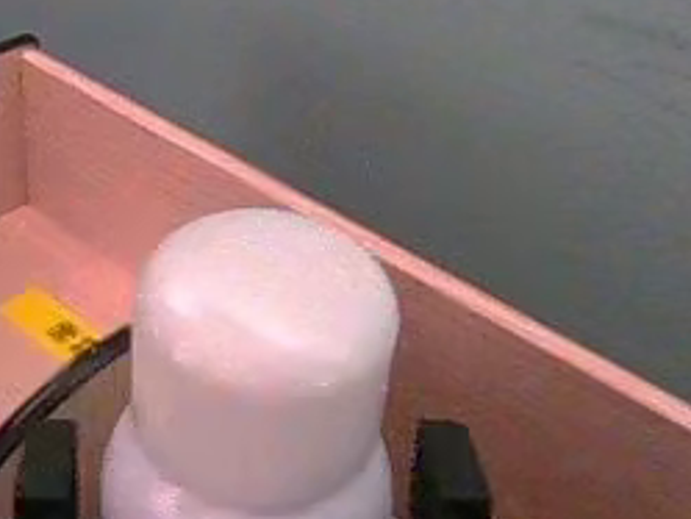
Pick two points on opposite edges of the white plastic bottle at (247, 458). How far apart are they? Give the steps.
True span ~ 3.8 cm
Edges: (106, 452), (386, 464)
Span in pixels = sqrt((386 - 106)**2 + (464 - 452)**2) = 280 px
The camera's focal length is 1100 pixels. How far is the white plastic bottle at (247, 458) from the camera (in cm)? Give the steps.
Distance from the camera = focal length * true span / span in pixels = 1100 * 3.8 / 280 = 14.9 cm
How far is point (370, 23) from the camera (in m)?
0.34
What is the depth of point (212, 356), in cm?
13.1
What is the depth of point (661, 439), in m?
0.20
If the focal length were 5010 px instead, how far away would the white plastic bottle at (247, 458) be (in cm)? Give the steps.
Distance from the camera = focal length * true span / span in pixels = 5010 * 3.8 / 280 = 68.0 cm
